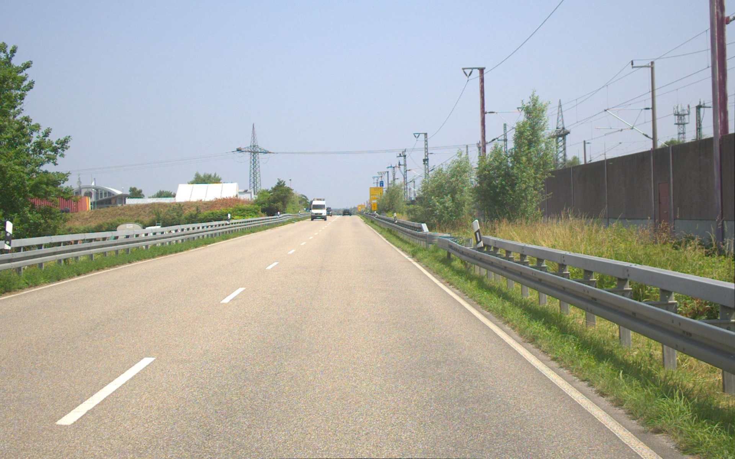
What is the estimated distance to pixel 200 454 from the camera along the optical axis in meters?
8.23

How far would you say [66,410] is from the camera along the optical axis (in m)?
9.99

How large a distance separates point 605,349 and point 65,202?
27569mm

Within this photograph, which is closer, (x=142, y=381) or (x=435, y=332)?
(x=142, y=381)

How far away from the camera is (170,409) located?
32.9ft

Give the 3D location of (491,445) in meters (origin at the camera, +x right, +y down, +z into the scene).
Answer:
(0.82, 1.43, 8.54)

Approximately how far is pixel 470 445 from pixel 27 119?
1344 inches

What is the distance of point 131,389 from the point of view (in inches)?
437

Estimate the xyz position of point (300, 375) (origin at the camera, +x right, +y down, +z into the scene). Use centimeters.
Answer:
(-59, 137, 1205)

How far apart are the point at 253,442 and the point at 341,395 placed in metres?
2.22

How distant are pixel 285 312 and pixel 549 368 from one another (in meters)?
7.12

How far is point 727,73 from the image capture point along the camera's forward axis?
3397cm

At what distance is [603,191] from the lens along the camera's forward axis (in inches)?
2059

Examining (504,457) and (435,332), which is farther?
(435,332)

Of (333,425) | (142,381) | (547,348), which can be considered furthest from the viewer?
(547,348)

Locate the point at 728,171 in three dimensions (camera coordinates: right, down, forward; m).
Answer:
(9.53, -1.39, 34.40)

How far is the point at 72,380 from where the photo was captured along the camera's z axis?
38.5ft

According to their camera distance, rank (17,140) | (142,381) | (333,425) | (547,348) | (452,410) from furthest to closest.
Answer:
(17,140)
(547,348)
(142,381)
(452,410)
(333,425)

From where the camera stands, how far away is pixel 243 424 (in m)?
9.49

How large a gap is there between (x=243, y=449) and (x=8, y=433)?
68.5 inches

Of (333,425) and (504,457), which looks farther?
(333,425)

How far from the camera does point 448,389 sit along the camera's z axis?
11.2m

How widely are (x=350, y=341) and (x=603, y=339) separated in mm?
2888
